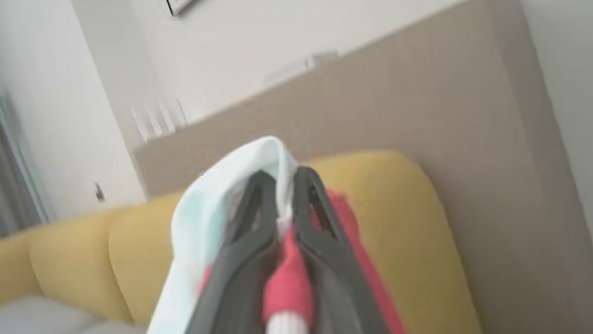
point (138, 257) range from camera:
122 cm
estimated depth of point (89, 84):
176 cm
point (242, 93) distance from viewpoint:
152 cm
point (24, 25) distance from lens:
209 cm
